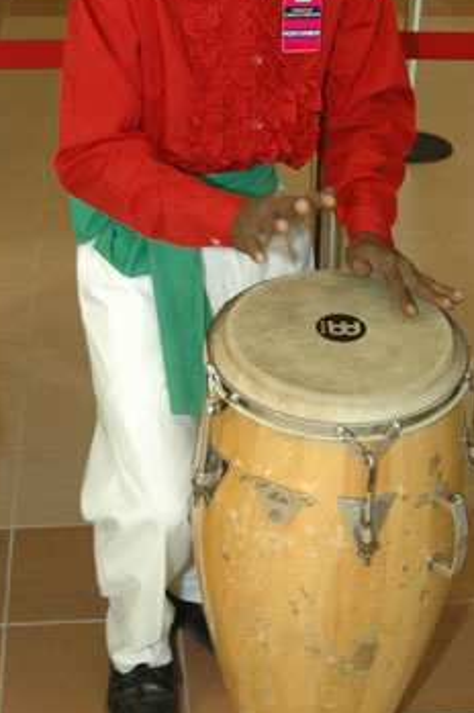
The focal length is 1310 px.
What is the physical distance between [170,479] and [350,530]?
48cm

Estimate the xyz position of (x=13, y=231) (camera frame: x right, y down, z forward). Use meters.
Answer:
(-0.75, -0.42, 4.38)

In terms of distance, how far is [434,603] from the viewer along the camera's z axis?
77.4 inches

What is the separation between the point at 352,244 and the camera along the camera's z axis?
2.06 meters

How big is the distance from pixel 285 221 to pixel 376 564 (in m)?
0.49

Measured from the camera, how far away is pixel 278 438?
69.4 inches

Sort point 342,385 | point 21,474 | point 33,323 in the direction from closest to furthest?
point 342,385 → point 21,474 → point 33,323

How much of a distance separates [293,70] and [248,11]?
0.14 metres

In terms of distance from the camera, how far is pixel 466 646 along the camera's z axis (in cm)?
258

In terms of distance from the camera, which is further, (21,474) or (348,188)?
(21,474)

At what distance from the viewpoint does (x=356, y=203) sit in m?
2.13

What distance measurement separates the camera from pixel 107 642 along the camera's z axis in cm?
249

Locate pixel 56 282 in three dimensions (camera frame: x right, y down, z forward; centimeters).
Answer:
(-55, -23, 401)

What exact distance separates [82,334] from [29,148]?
1.78 m

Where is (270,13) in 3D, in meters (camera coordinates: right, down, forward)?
(0.05, -0.55, 2.09)

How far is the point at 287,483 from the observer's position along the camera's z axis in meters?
1.78

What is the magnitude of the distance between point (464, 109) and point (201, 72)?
12.8 feet

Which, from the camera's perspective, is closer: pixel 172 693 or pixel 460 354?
pixel 460 354

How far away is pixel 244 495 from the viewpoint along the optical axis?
183 cm

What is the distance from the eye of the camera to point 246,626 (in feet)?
6.36

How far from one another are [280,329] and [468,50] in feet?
6.23

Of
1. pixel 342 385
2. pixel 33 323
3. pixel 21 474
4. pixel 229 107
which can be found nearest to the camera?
pixel 342 385

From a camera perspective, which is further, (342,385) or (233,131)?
(233,131)
